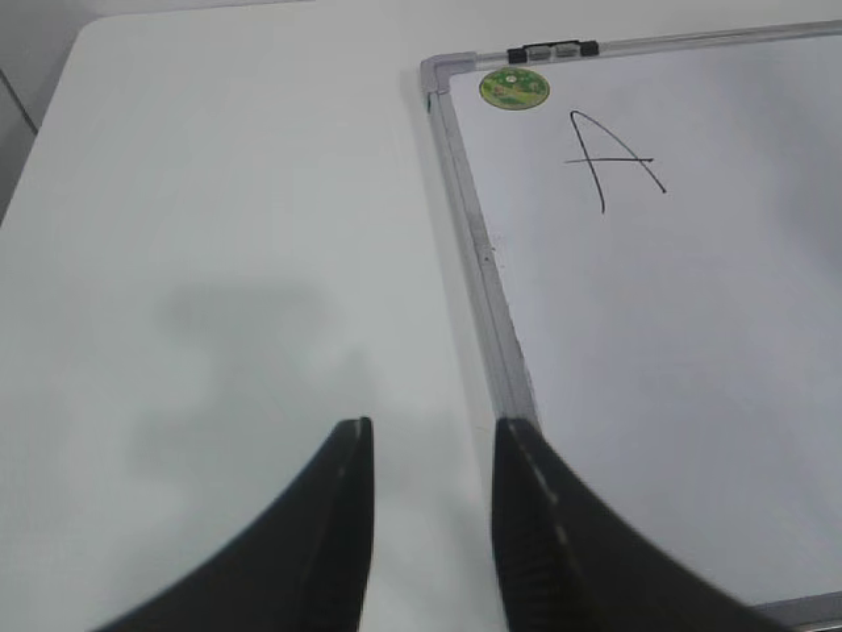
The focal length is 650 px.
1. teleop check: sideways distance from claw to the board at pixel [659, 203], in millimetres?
Something like 168 mm to the right.
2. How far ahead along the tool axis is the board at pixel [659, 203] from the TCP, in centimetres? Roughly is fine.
It's 37 cm.
